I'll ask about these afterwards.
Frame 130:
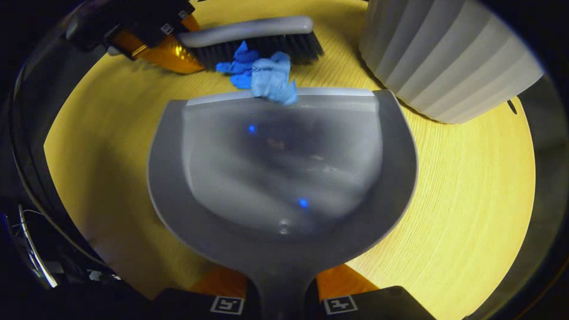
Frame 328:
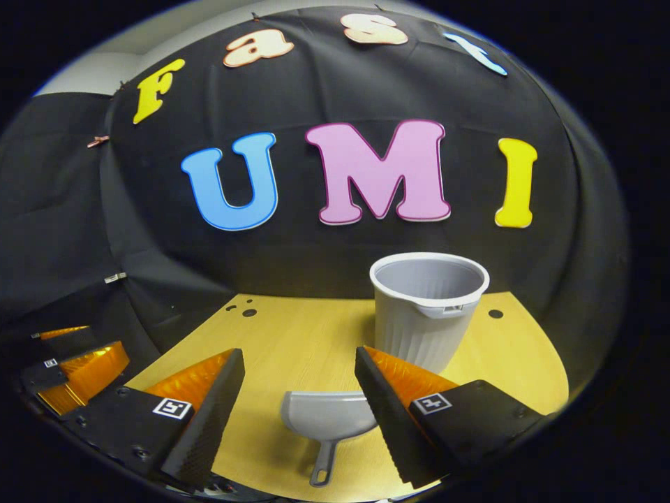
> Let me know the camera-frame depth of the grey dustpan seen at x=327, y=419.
about 24.9 centimeters
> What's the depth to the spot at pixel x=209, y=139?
about 47.6 centimeters
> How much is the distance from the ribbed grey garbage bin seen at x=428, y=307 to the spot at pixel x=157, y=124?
about 88.9 centimeters
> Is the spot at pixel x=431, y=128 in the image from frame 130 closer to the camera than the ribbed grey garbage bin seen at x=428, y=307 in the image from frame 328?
yes
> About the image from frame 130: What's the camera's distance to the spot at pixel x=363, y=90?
about 14.8 centimeters
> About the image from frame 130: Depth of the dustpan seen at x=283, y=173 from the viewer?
about 14.4 centimeters
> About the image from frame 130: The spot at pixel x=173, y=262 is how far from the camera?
about 13.1 centimeters
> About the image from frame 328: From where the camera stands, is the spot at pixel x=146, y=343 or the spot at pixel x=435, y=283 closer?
the spot at pixel x=435, y=283
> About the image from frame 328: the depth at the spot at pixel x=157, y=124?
about 43.5 centimeters
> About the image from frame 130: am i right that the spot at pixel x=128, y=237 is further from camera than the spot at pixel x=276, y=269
yes
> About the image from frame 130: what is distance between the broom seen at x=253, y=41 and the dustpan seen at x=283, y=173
about 13.8 centimeters
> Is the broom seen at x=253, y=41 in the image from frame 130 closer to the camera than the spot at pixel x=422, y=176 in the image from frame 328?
yes
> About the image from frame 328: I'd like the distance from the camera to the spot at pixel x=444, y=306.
about 24.6 centimeters
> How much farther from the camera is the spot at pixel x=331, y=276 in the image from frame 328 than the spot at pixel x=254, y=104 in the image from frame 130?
47.3 centimeters
